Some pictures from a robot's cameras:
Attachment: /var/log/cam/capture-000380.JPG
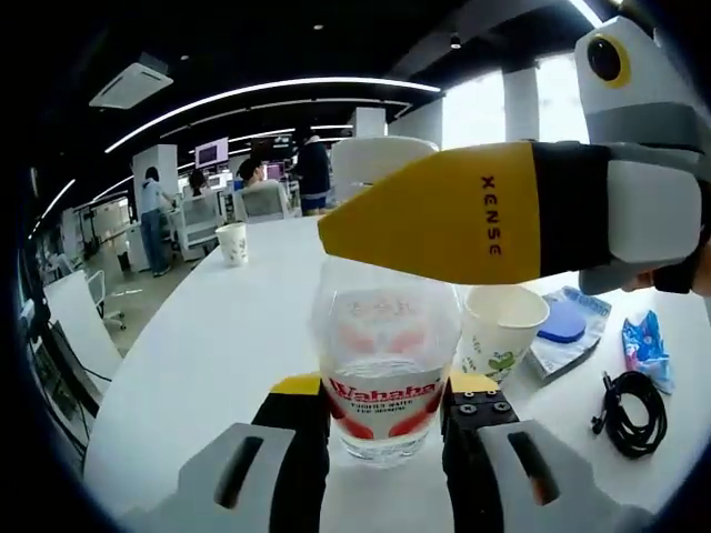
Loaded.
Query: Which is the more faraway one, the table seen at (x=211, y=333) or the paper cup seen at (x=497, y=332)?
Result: The table
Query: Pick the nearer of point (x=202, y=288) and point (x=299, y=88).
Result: Point (x=202, y=288)
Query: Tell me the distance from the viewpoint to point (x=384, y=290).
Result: 8.4 cm
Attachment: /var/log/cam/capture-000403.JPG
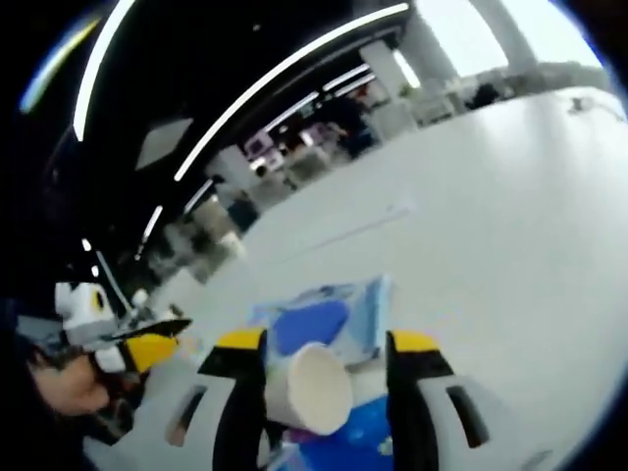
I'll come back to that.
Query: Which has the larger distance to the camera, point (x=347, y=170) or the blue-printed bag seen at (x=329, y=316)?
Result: Point (x=347, y=170)
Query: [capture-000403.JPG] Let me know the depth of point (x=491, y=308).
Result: 13.2 cm
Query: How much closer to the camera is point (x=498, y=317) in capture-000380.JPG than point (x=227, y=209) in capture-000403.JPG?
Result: 316.9 cm
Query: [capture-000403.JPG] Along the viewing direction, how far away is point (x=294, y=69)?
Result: 377.0 cm
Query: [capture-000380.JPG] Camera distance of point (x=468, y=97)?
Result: 298.3 cm
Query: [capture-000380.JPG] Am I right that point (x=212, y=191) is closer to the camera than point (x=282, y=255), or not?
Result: No
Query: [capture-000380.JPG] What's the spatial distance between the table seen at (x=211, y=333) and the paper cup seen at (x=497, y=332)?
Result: 31.6 cm
